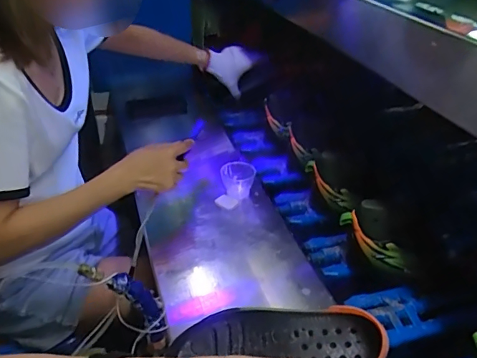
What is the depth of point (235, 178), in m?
0.843
